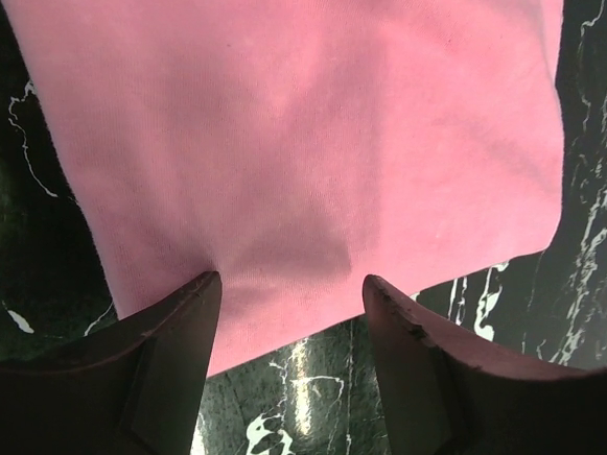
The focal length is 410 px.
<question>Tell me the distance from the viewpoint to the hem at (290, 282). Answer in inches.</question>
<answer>It's about 6.1 in away.</answer>
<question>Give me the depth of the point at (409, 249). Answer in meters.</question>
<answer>About 0.171 m from the camera.</answer>
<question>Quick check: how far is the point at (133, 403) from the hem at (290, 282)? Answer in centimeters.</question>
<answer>Straight line: 8.4 cm.</answer>
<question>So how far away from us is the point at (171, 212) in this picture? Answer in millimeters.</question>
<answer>Estimated at 126 mm.</answer>
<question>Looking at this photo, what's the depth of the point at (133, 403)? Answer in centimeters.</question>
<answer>The camera is 7.5 cm from the point at (133, 403).</answer>
